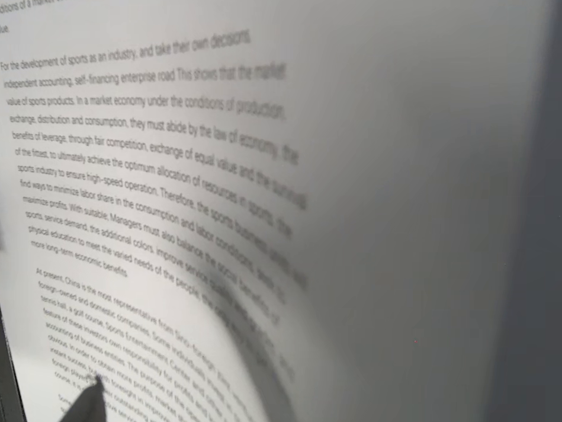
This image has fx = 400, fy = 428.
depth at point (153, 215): 12.2 cm
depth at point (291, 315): 11.0 cm
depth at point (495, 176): 8.0 cm
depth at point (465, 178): 8.2 cm
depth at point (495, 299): 8.7 cm
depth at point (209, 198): 11.0 cm
